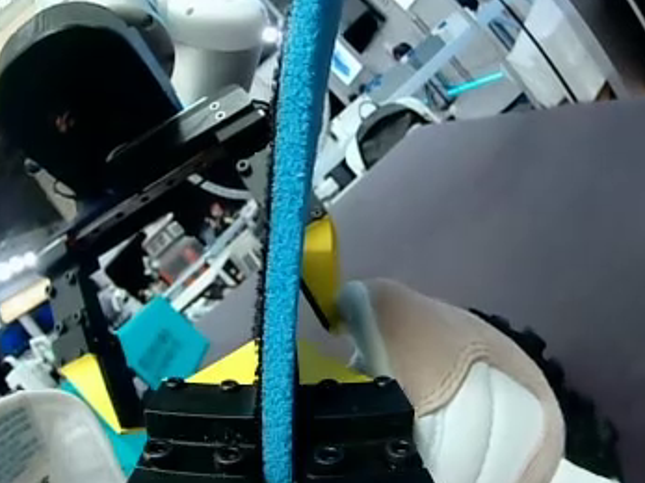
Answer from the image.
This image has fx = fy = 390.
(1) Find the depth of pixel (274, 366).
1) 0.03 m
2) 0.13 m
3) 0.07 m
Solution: 3) 0.07 m
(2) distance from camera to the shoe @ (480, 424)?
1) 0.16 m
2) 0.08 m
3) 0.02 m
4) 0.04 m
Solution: 2) 0.08 m
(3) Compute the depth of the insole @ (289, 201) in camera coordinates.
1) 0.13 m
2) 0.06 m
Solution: 2) 0.06 m
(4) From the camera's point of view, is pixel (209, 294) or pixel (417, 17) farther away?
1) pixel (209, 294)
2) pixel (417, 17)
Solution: 2) pixel (417, 17)
